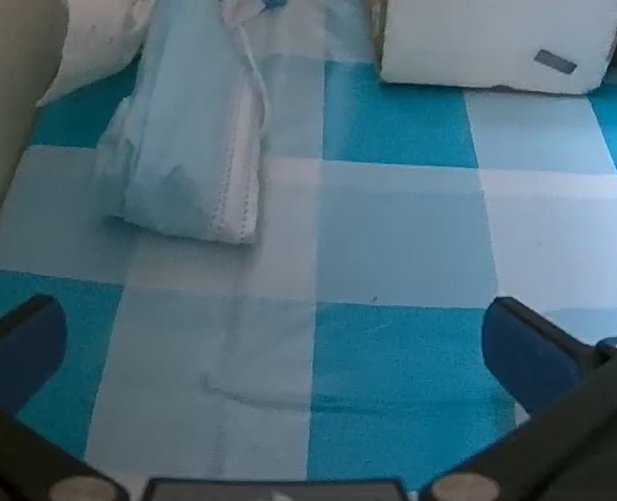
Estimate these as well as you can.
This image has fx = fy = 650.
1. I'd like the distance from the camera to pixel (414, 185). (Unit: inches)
The depth is 8.6 in.
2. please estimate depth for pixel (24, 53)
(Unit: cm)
Depth: 21.5 cm.
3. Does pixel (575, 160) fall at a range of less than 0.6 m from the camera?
Yes.
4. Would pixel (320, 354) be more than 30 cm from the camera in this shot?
No.
